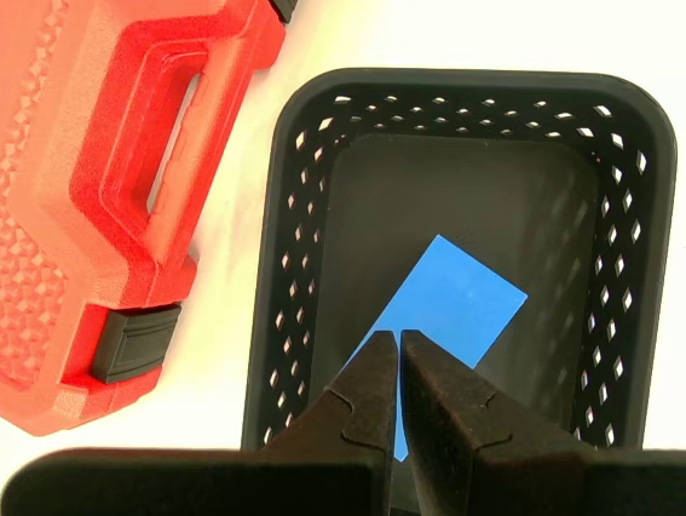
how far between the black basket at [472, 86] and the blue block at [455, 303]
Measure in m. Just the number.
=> 0.077
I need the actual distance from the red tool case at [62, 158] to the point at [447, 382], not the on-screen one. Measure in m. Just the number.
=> 0.195
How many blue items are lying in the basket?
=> Just one
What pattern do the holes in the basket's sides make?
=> Rows of small diamond-shaped holes
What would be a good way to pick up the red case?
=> Hold it by its built-in handle and check that the latches are closed first.
